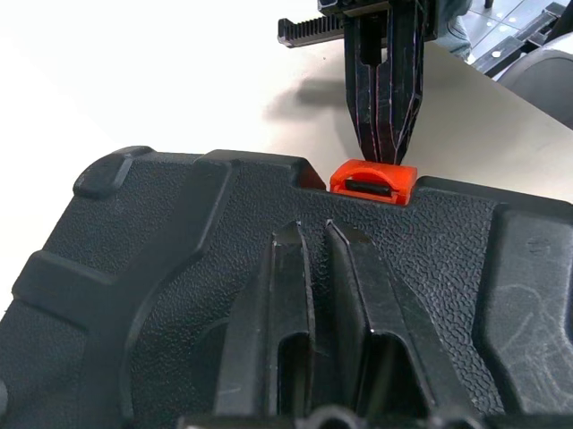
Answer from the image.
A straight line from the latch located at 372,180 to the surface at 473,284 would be 4.7 centimeters long.
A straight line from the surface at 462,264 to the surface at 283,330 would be 5.9 centimeters long.
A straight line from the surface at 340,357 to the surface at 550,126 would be 13.8 centimeters long.
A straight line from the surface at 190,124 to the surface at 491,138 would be 14.8 centimeters long.
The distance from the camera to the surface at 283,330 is 6.0 centimeters.
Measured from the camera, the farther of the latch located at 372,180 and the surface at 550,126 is the surface at 550,126.
